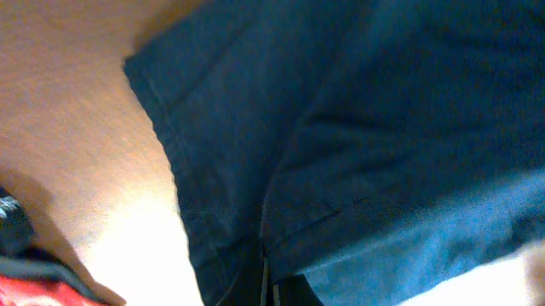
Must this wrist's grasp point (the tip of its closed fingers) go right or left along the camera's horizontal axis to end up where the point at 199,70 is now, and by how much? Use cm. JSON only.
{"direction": "left", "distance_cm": 5.5}

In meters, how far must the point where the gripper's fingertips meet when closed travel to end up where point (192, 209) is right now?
0.174

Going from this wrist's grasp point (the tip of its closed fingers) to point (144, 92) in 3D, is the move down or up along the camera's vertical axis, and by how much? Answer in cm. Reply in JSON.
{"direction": "up", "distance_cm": 8.2}

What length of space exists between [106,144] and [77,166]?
3.3cm

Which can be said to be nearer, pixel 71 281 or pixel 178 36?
pixel 178 36

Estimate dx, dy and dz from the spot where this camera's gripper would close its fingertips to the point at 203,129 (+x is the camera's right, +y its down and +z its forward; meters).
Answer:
(-0.055, -0.053, 0.128)

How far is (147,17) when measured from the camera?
19.9 centimetres

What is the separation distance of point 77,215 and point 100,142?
7.9 centimetres

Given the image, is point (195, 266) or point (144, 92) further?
point (195, 266)

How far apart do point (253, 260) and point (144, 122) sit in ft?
0.627

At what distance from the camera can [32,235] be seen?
245mm

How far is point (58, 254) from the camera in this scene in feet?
0.869

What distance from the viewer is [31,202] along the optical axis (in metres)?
0.242

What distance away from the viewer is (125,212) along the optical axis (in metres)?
0.257

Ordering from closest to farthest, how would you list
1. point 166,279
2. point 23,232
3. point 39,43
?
point 39,43 → point 23,232 → point 166,279

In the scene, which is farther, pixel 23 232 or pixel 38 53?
pixel 23 232

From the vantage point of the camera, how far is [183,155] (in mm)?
235

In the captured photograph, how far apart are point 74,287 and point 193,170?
18.2 centimetres

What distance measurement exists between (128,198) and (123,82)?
104 millimetres

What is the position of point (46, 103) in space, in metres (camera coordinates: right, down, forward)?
(-0.177, -0.039, 0.213)

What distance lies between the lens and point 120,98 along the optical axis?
0.218 m

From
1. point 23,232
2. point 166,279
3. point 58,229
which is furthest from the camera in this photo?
point 166,279

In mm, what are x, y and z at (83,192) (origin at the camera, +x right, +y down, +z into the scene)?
(-169, 35, 244)

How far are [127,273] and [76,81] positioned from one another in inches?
7.64

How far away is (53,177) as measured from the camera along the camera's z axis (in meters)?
0.236

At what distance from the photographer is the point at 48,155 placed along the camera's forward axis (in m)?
0.228

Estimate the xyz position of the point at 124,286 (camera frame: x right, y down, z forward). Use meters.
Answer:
(-0.157, 0.141, 0.289)
